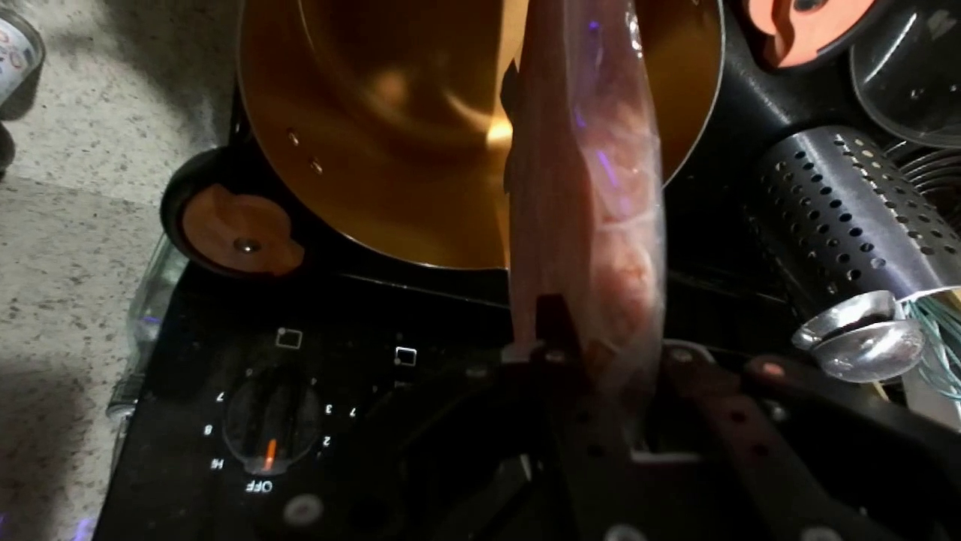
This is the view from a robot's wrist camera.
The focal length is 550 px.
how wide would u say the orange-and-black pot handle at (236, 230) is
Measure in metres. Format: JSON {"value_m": 0.054}
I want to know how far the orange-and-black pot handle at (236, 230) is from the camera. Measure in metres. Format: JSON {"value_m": 0.274}
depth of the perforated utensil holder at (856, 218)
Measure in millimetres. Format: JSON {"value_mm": 395}
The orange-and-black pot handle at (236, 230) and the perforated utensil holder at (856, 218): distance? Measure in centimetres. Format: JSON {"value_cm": 40.8}
